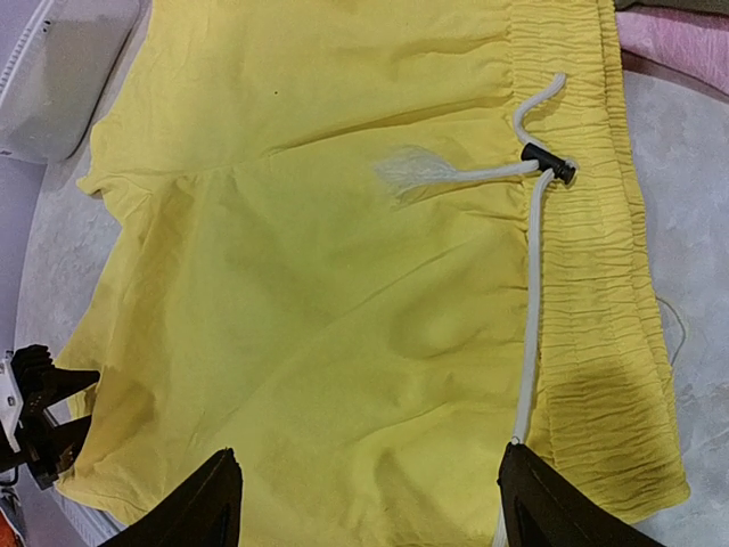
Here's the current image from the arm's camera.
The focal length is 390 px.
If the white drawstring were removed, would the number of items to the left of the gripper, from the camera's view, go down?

no

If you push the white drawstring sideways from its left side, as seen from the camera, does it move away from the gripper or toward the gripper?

away from the gripper

